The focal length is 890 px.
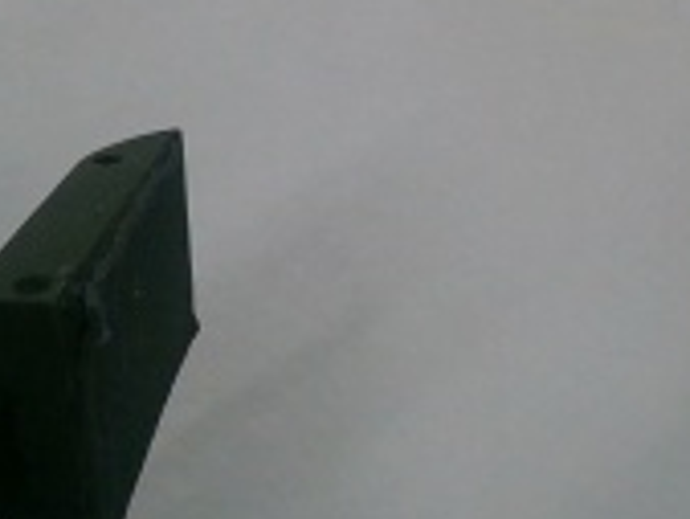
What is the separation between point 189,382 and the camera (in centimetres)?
15.4

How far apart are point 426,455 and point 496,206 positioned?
0.056 metres

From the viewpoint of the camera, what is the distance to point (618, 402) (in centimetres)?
17.3

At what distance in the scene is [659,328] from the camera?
183 mm

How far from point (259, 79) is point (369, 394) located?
2.72 inches

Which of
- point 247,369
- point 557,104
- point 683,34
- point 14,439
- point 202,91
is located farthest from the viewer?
point 683,34

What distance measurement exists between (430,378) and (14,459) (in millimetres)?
100

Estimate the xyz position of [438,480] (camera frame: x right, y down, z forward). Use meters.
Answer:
(0.016, 0.038, 0.158)

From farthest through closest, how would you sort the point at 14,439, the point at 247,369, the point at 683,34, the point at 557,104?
the point at 683,34
the point at 557,104
the point at 247,369
the point at 14,439

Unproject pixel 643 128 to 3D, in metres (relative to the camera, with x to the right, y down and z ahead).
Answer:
(0.071, -0.031, 0.206)

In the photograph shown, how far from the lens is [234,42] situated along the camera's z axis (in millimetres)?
186

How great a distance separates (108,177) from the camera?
0.299 ft

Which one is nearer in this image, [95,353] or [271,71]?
[95,353]

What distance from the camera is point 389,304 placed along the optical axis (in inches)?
6.68

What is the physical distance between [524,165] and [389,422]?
6.7 centimetres

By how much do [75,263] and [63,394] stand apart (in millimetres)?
11

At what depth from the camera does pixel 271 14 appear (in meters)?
0.192

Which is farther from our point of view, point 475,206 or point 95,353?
point 475,206

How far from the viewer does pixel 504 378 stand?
0.554 feet

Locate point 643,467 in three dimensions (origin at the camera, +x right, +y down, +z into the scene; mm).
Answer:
(56, 39, 169)

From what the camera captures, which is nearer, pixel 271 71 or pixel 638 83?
pixel 271 71

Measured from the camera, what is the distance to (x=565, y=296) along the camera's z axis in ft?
0.592

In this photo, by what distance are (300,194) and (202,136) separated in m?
0.022
